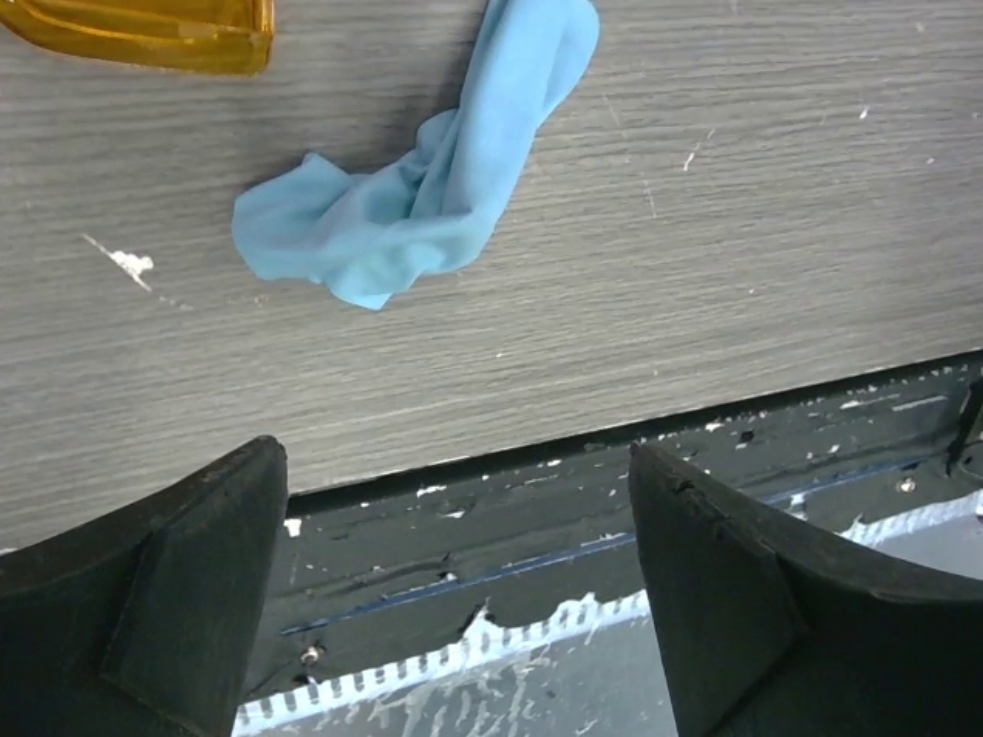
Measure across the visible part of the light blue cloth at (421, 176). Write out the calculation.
Actual span ≈ 11.8 cm
Edge pixels: (293, 277), (595, 41)
Apparent span = √((595 - 293)² + (277 - 41)²) = 383 px
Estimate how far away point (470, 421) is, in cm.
27.0
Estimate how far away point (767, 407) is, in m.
0.328
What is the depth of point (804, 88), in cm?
24.3
